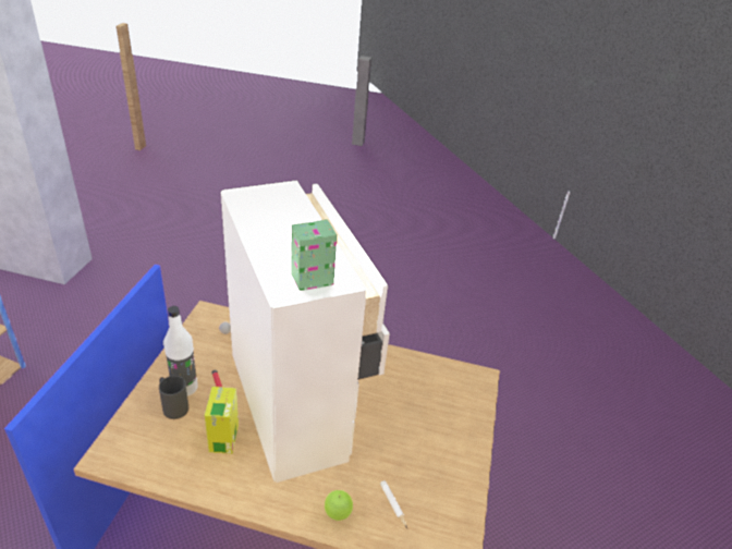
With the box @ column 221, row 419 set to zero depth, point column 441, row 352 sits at 1.40 meters.
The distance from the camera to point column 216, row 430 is 1.54 meters.
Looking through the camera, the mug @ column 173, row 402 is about 1.63 meters away.
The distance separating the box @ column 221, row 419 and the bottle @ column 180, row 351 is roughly 0.24 meters.
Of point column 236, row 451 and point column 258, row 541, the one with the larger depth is point column 258, row 541.
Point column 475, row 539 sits 1.47 meters from the camera.
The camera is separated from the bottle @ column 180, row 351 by 1.63 meters.
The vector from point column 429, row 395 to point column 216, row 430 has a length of 0.64 meters.
